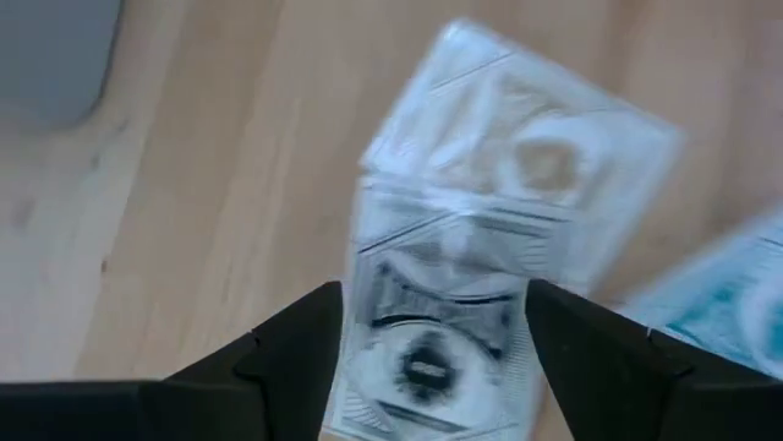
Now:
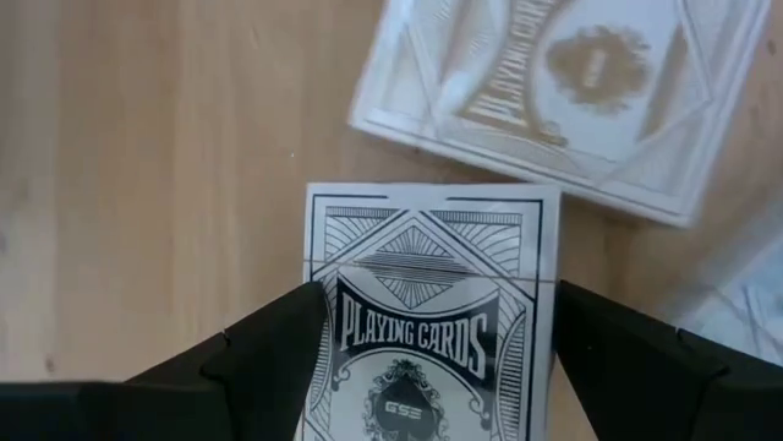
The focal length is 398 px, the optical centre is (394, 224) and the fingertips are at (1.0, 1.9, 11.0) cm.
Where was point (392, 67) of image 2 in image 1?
[399, 134]
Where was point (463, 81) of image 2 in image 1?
[450, 152]
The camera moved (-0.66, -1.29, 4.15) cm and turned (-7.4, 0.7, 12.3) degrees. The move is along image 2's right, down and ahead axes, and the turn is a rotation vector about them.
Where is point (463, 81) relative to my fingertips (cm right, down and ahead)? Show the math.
In image 1: (450, 152)
Lens distortion: small
Without the rotation = (450, 152) rotated by (7.4, -0.7, -12.3) degrees = (424, 88)
Shift in x = 424 - 463 = -39 px
Pixels from centre = 424 - 394 = 30 px
Depth = (focal length * move right - pixels from centre * move ahead) / shift = (398 * (-0.66) - 30 * 4.15) / (-39) = (-262.68 - 124.5) / (-39) = -387.18 / (-39) = 9.9 cm
Right of the camera = (x - centre x) * depth / focal length = (463 - 394) * 9.9 / 398 = 1.7 cm
Down from the camera = (y - centre y) * depth / focal length = (81 - 224) * 9.9 / 398 = -3.6 cm
Offset = (right, down, depth) - fingertips = (1.7, -3.6, 9.9) - (1.0, 1.9, 11.0) = (0.7, -5.5, -1.1) cm
Would closing now pinch that exact spot? no
